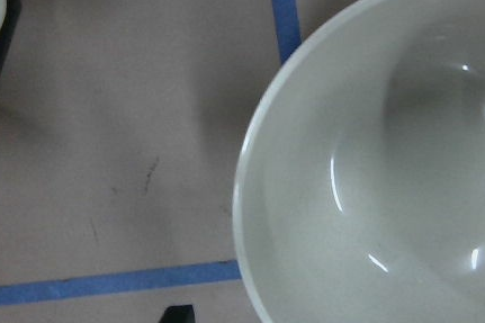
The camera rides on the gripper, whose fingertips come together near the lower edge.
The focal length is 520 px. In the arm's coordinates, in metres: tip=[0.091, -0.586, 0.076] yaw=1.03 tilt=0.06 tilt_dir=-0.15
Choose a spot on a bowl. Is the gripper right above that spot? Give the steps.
Bowl: at (455, 158)
Where the gripper would land: (337, 234)
Offset right in the image ~ 0.053 m
Offset up in the image ~ 0.031 m
Image right, in the arm's axes = (cos(yaw), sin(yaw)) = (cos(1.03), sin(1.03)) = (0.515, 0.857)
Image up, in the arm's axes = (-sin(yaw), cos(yaw)) = (-0.857, 0.515)
Move = offset right * image right + offset up * image up = 0.053 * (0.515, 0.857) + 0.031 * (-0.857, 0.515) = (0.001, 0.061) m
New position = tip + move = (0.091, -0.586) + (0.001, 0.061) = (0.092, -0.525) m
Length of the move = sqrt(0.001**2 + 0.061**2) = 0.061 m
Lined up (within 0.02 m)? 0.061 >= 0.02, so no
